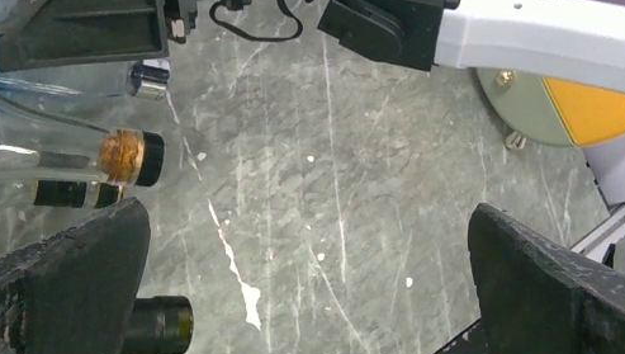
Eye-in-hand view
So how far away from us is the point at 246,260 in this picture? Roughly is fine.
~47 centimetres.
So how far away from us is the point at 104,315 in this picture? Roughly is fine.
~12 centimetres.
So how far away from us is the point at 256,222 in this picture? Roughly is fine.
~48 centimetres.
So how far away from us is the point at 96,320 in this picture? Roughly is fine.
~12 centimetres.
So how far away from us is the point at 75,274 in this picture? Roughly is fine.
~11 centimetres.
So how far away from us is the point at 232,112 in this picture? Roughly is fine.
~50 centimetres.
